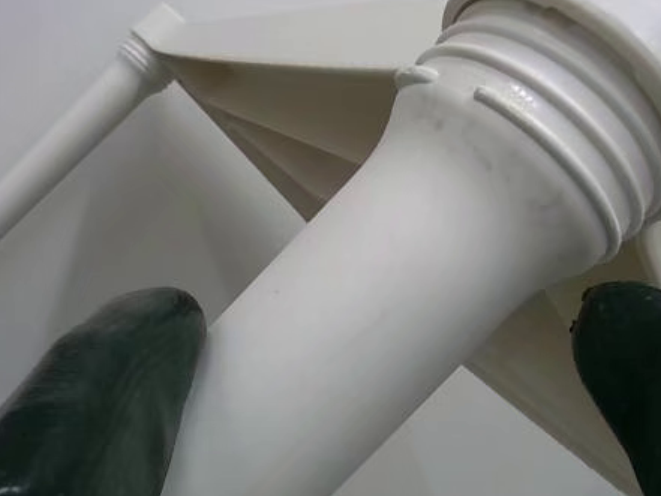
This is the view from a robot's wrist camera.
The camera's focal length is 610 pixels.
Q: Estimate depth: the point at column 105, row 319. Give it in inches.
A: 3.1 in
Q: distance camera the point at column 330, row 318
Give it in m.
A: 0.081 m
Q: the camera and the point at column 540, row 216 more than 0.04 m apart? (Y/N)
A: Y
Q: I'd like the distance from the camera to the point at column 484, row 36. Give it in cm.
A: 7.3 cm
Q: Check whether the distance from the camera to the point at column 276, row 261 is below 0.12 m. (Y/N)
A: Y
